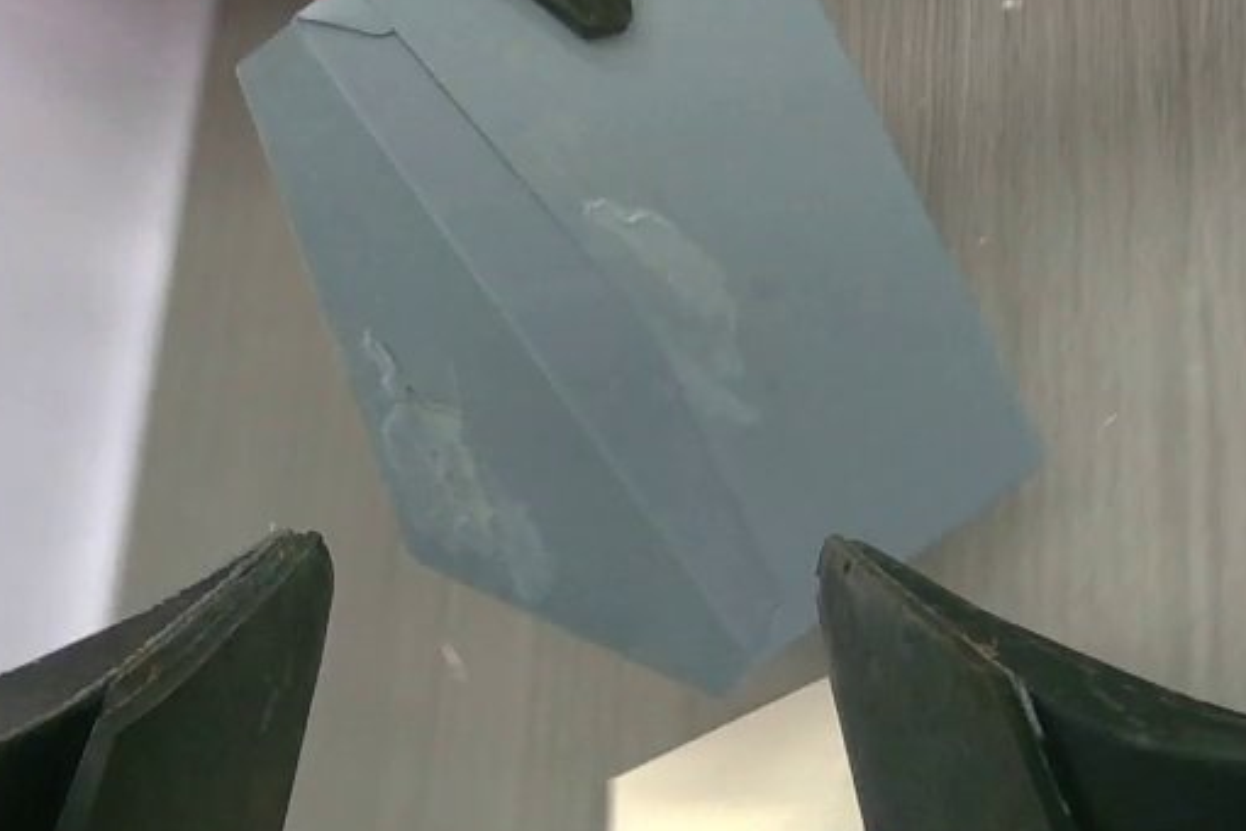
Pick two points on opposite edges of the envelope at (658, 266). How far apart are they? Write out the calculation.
Actual size ≈ 14.8 cm
Endpoints: (364, 416), (890, 148)
Apparent size = √((890 - 364)² + (416 - 148)²) = 590 px
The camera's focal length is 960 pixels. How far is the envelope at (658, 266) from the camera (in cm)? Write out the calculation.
Depth = focal length × actual size / apparent size = 960 × 14.8 / 590 = 24.1 cm
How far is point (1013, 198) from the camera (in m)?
0.40
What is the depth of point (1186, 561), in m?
0.35
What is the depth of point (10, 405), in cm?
66.7
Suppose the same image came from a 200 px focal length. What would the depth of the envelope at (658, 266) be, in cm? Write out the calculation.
Depth = focal length × actual size / apparent size = 200 × 14.8 / 590 = 5.0 cm
